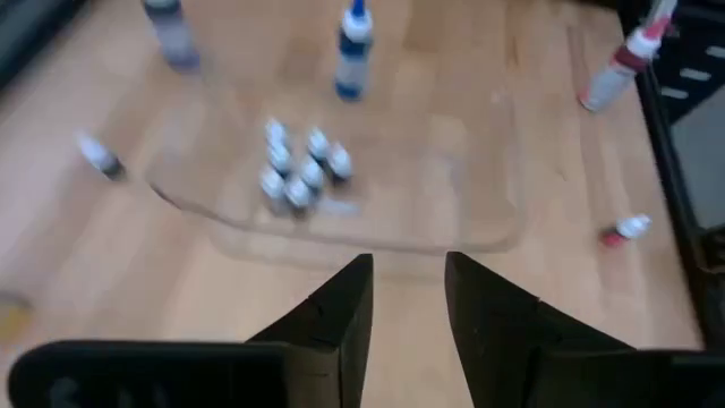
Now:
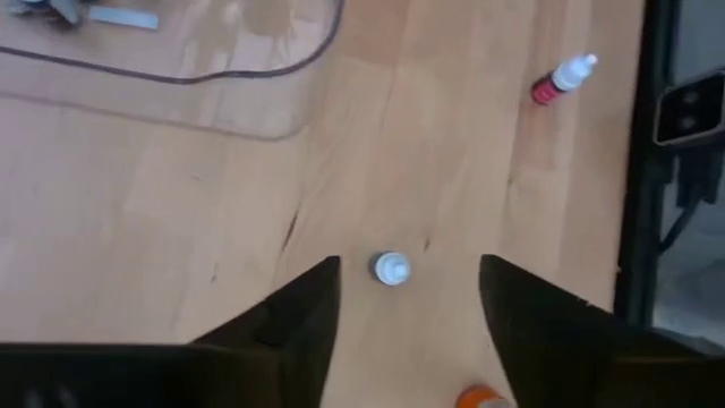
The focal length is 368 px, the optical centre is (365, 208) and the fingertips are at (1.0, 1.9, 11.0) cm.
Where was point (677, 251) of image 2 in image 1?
out of view
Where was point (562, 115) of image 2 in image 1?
[629, 256]
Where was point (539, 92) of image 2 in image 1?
[609, 240]
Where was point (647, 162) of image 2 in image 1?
[707, 288]
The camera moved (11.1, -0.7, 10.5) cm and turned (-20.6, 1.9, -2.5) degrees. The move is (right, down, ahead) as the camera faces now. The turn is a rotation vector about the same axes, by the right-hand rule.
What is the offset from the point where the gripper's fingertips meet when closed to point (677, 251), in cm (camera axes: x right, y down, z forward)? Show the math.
Same point in image 1: out of view, so can't triangulate
Depth ≈ 25.6 cm
Right of the camera ≈ 22.0 cm
Down from the camera ≈ 3.0 cm
From the fingertips = (right, down, depth) - fingertips = (22.0, 3.0, 25.6) - (1.0, 1.9, 11.0) = (21.0, 1.1, 14.6) cm
Would closing now pinch that exact spot? no
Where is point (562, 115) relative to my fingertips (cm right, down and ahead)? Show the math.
Same point in image 1: (629, 256)
Lens distortion: small
Without the rotation = (629, 256) rotated by (20.6, -1.9, 2.5) degrees = (615, 134)
Shift in x = 615 - 562 = 53 px
Pixels from centre = 615 - 365 = 250 px
Depth = (focal length × move right - pixels from centre × move ahead) / shift = (368 × 11.1 - 250 × 10.5) / 53 = (4084.8 - 2625) / 53 = 1459.8 / 53 = 27.5 cm
Right of the camera = (x - centre x) × depth / focal length = (562 - 365) × 27.5 / 368 = 14.7 cm
Down from the camera = (y - centre y) × depth / focal length = (115 - 208) × 27.5 / 368 = -6.9 cm
From the fingertips = (right, down, depth) - fingertips = (14.7, -6.9, 27.5) - (1.0, 1.9, 11.0) = (13.7, -8.8, 16.5) cm
Would closing now pinch that exact spot? no
